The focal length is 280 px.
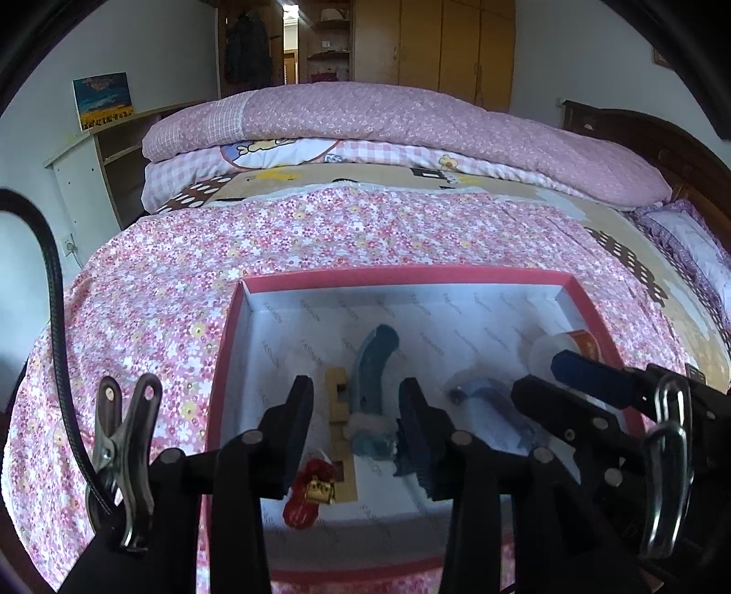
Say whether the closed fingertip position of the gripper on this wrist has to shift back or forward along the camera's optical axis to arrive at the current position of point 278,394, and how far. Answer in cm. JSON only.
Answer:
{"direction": "forward", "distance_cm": 2.7}

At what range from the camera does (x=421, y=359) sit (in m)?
0.176

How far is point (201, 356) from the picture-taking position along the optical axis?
17.2cm

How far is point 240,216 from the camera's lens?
30.4cm

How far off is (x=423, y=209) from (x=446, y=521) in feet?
1.164

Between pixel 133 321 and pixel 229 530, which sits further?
pixel 133 321

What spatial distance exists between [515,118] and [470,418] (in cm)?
86.6

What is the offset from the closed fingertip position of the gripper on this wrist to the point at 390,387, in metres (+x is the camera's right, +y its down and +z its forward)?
(0.022, 0.010, 0.033)

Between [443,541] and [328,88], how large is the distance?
0.795 m

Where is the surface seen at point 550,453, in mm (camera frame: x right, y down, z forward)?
(60, 43, 61)

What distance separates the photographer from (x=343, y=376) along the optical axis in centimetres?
15.5

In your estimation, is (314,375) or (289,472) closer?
(289,472)

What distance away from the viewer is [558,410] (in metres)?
0.086

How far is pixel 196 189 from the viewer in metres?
0.491

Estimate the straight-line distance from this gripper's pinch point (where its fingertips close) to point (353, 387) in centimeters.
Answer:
2.1

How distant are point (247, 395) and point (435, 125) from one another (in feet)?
2.133

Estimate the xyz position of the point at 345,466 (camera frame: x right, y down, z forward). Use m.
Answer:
(-0.004, 0.076, 0.124)

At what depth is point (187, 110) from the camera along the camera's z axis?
48.7 centimetres

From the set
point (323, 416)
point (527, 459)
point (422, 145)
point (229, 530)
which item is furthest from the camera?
point (422, 145)

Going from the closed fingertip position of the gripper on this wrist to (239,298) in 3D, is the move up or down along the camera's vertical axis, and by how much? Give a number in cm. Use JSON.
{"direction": "up", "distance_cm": 4.4}

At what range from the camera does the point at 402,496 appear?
123 mm

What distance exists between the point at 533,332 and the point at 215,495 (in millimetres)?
230

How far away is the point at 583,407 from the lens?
7.5cm

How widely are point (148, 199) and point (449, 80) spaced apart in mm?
2710

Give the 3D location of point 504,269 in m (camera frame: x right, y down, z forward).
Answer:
(0.119, -0.034, 0.196)

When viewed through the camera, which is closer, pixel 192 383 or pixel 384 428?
pixel 384 428

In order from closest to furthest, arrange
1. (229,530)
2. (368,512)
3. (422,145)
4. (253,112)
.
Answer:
1. (229,530)
2. (368,512)
3. (253,112)
4. (422,145)
